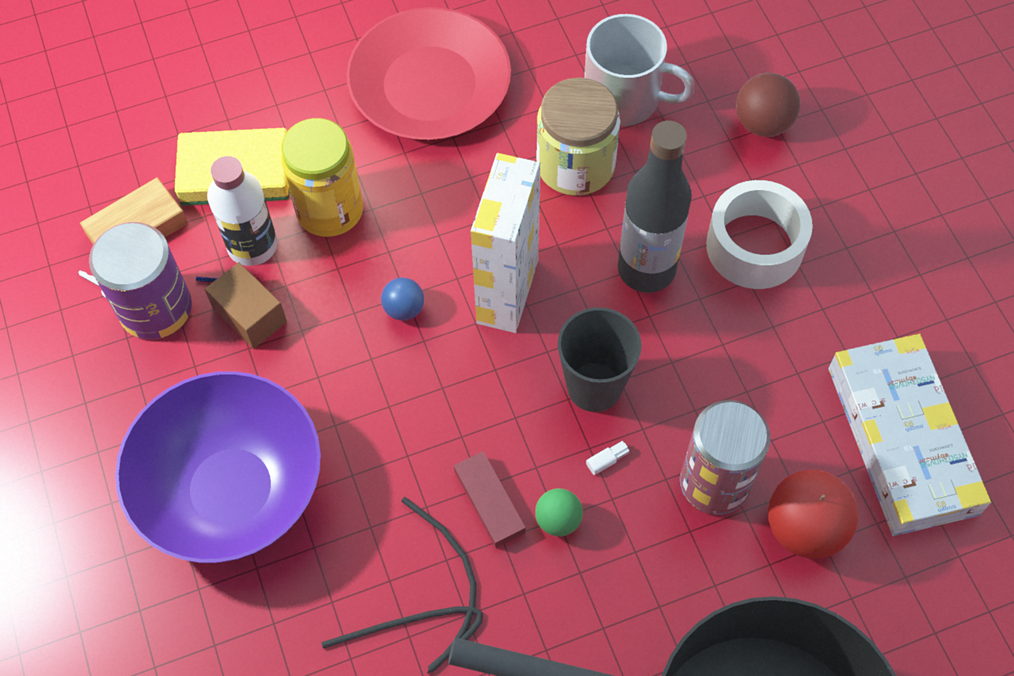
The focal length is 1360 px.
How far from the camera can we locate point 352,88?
1458 millimetres

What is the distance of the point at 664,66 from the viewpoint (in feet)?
4.609

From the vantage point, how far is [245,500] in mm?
1268

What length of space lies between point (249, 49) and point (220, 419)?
1.500 ft

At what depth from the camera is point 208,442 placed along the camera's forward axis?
1.291 metres

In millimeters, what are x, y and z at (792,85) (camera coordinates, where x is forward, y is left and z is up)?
(1412, -298, 264)

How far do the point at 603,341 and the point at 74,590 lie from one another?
1.770ft

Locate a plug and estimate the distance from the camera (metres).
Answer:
(607, 457), 1.276 metres

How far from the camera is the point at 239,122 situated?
57.75 inches

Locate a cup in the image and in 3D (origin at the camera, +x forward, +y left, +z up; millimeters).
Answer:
[598, 356], at (1318, -89, -18)

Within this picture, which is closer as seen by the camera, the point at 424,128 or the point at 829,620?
the point at 829,620

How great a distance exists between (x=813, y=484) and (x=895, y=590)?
13.2 centimetres

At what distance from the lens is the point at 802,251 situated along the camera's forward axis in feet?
4.387

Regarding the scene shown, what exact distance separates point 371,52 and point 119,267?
1.308ft

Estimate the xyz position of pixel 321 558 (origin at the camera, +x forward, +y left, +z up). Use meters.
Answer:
(1.246, 0.171, -0.203)

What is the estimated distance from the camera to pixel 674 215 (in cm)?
124.4

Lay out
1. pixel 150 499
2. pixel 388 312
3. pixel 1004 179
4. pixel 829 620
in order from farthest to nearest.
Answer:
1. pixel 1004 179
2. pixel 388 312
3. pixel 150 499
4. pixel 829 620

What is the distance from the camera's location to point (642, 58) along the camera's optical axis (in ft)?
4.828

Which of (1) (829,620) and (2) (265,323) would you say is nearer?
(1) (829,620)
